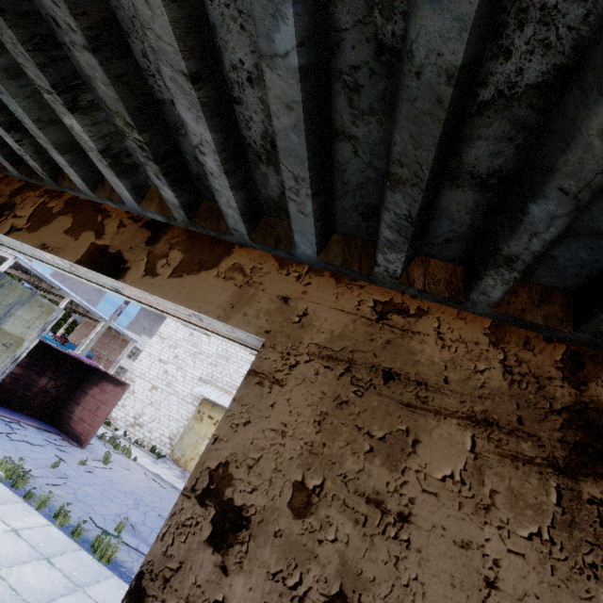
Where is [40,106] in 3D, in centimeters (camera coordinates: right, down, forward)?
(-179, -133, 207)

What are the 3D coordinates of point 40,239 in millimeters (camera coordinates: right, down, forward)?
(-2167, -513, 2508)

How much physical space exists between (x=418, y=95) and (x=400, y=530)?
167 cm

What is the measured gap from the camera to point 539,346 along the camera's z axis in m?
1.62

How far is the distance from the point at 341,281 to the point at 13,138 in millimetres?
2848

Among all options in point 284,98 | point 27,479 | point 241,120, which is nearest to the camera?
point 284,98

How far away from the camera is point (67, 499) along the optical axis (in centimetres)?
837

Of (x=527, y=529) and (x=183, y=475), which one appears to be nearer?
(x=527, y=529)

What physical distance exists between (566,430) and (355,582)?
3.82 feet

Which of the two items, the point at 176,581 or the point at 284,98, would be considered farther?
the point at 176,581

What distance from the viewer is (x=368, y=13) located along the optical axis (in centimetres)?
99

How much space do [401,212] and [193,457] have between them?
20.3 metres

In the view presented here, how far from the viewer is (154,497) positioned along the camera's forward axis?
12.1 m

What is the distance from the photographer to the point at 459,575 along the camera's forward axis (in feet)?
3.91

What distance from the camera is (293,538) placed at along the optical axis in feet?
4.28

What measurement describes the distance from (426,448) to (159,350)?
2472 cm

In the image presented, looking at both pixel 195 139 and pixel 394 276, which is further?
pixel 394 276

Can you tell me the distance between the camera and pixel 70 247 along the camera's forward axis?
242 centimetres

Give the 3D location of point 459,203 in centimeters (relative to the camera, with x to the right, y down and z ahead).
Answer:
(73, -46, 140)

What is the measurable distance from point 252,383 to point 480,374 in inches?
48.0

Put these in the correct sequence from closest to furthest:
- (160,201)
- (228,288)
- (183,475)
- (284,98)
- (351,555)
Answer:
(284,98), (351,555), (228,288), (160,201), (183,475)

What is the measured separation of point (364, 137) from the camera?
1.34 m

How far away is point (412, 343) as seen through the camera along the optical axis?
170 centimetres
